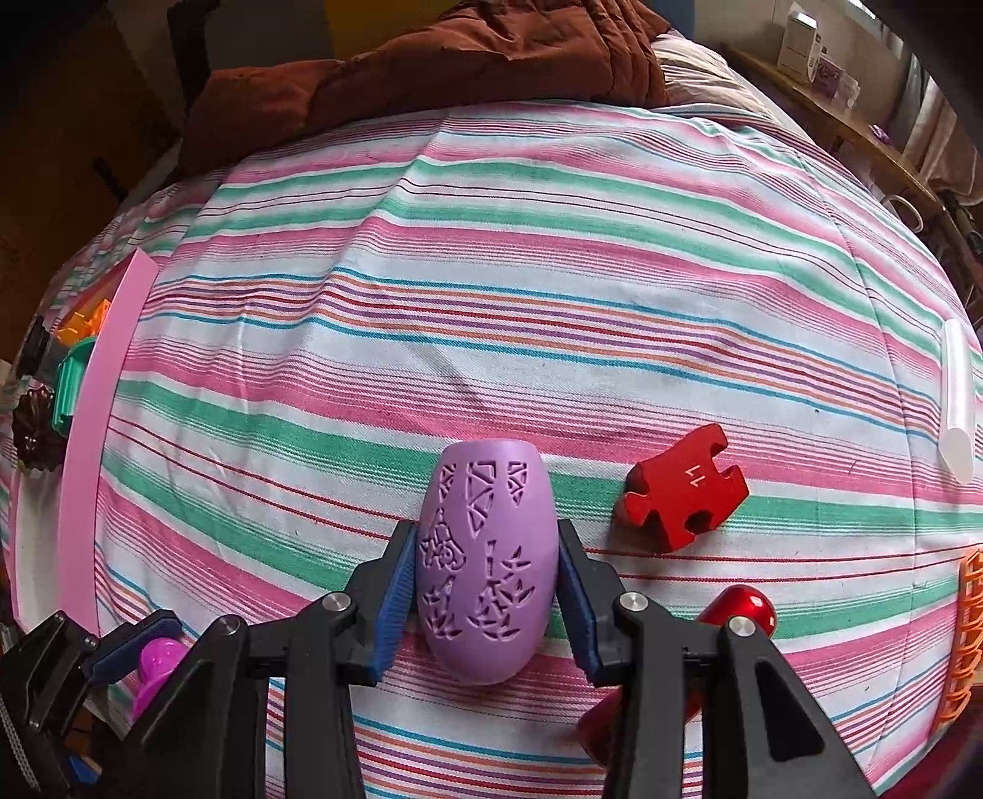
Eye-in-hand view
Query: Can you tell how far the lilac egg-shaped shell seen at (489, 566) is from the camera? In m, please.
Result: 0.093 m
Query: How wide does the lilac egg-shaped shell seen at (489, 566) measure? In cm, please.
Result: 4.0 cm
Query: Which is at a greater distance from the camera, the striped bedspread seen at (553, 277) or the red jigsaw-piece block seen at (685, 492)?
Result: the striped bedspread
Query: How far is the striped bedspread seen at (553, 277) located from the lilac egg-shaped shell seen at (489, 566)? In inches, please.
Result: 4.9 in
